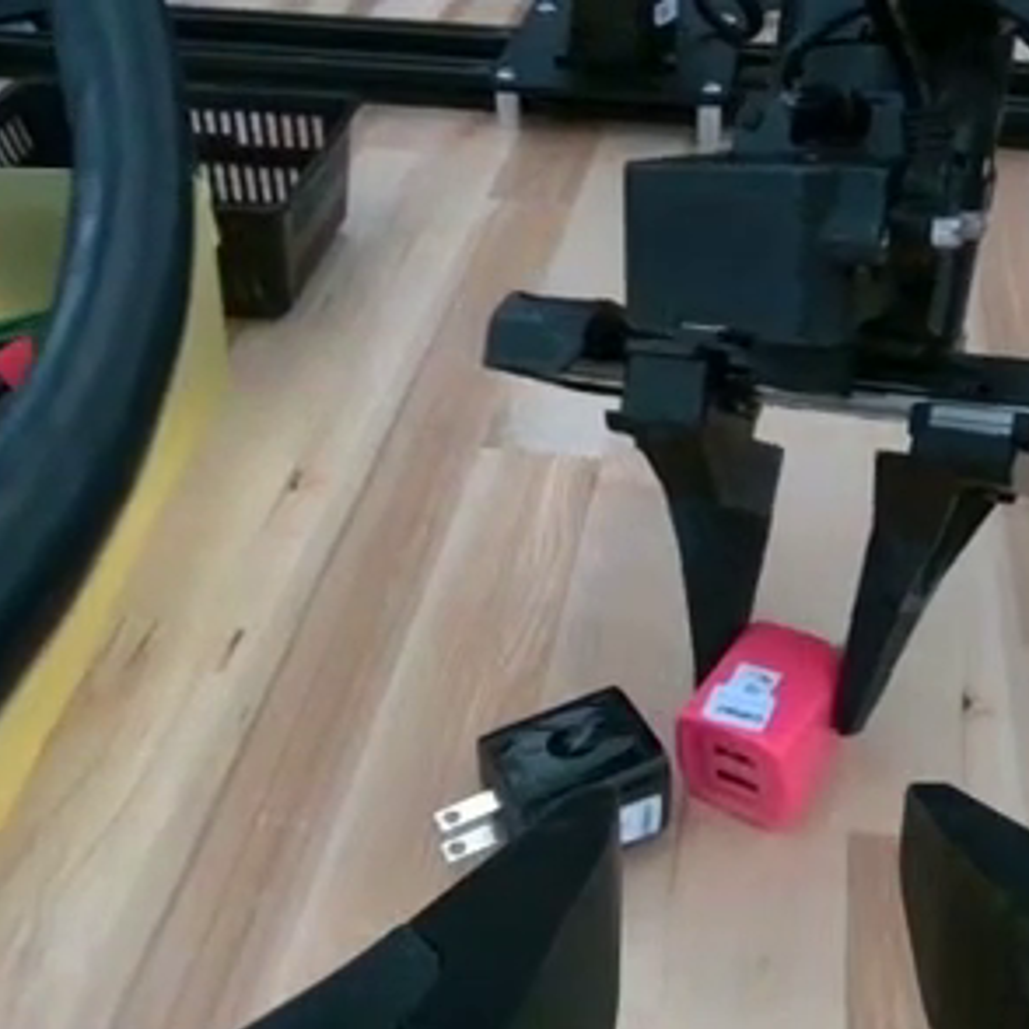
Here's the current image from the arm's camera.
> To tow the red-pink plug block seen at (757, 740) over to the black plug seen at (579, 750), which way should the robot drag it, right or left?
left
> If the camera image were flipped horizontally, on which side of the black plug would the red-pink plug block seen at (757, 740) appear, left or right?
left
